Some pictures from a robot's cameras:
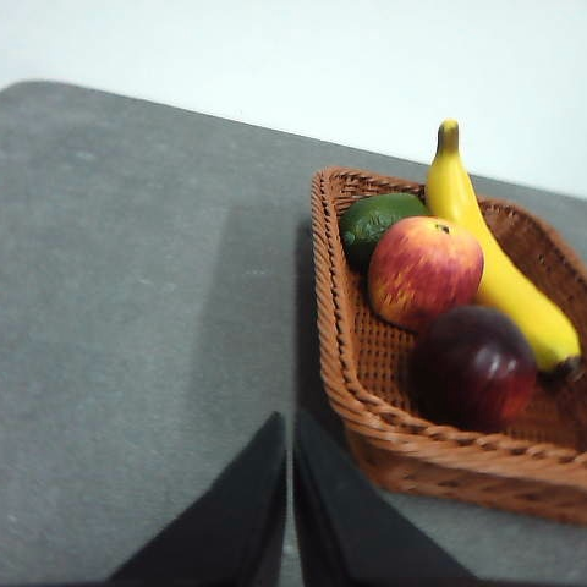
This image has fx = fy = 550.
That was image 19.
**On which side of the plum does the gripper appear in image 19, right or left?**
Left.

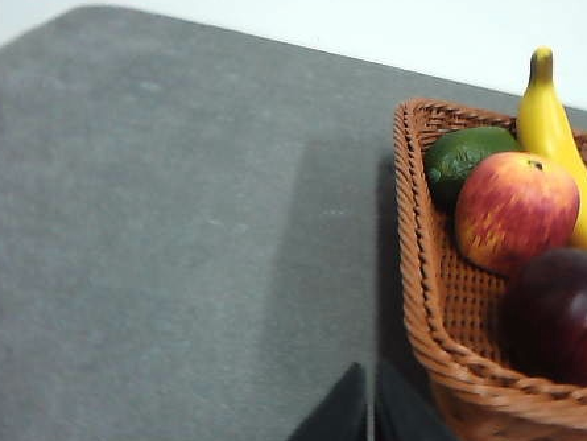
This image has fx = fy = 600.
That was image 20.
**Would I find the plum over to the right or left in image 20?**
Right.

